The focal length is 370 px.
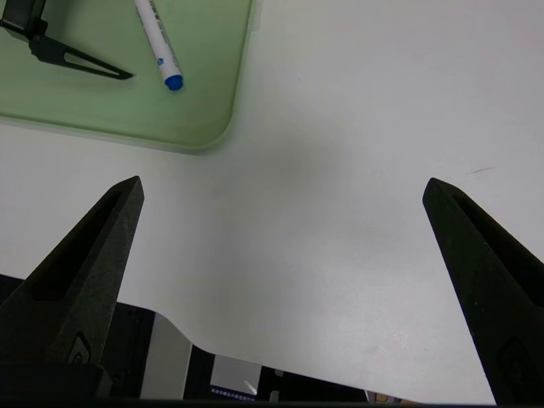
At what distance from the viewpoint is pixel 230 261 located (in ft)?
1.016

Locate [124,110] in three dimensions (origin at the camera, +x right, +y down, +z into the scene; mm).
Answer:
(-132, -84, 320)

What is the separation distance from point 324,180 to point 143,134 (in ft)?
0.532

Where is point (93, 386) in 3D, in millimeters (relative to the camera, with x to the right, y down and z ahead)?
(-27, 28, 54)

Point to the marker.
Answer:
[157, 39]

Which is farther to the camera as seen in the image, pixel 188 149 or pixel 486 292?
pixel 188 149

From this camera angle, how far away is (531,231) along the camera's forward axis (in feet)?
0.948

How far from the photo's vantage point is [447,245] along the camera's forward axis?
0.355 feet

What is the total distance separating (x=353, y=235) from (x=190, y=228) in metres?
0.136

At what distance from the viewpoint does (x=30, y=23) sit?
0.262 meters

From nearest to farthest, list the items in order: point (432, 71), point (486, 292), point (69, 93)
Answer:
point (486, 292) → point (432, 71) → point (69, 93)

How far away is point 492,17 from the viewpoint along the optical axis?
297mm

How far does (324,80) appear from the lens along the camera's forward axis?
30.7 centimetres

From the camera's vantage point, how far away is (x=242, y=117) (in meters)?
0.313

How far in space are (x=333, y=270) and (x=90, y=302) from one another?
0.243 meters

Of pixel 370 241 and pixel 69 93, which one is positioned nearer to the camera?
pixel 370 241

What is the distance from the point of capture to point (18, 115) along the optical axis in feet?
1.082

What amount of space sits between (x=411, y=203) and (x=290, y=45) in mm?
164
